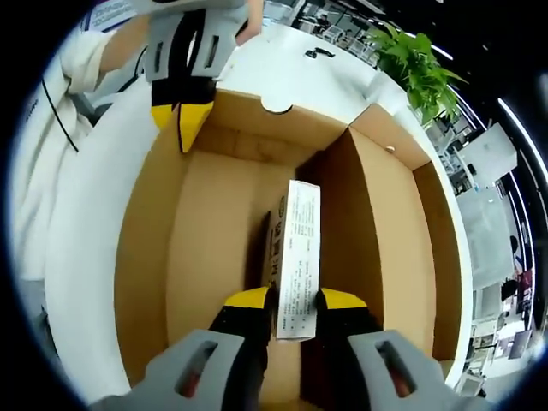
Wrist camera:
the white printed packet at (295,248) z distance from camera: 117mm
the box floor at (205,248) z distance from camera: 152mm
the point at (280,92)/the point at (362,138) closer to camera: the point at (362,138)
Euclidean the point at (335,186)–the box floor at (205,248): 136mm
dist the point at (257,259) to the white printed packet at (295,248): 65mm
